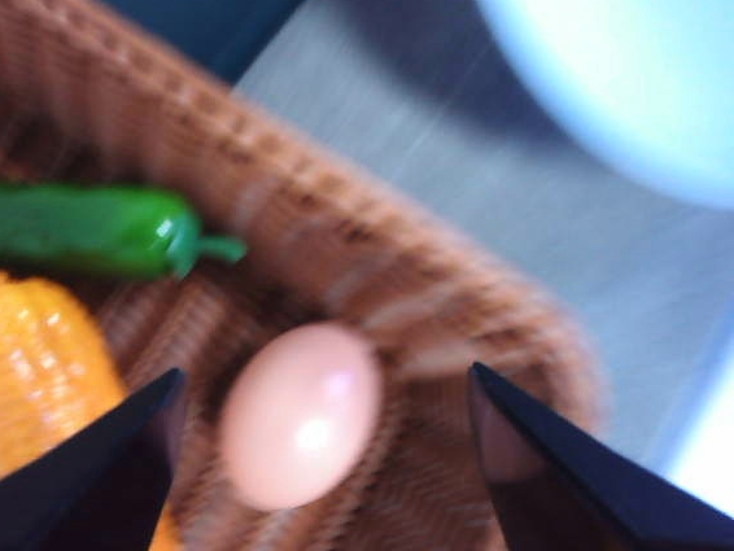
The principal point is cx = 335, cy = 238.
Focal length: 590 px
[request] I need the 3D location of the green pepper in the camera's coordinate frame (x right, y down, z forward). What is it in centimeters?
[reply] -7.0, -0.3, 18.2
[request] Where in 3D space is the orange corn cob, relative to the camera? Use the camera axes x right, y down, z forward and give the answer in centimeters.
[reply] -8.7, 3.5, 16.1
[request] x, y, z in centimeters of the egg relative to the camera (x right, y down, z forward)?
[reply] -1.0, 5.2, 17.4
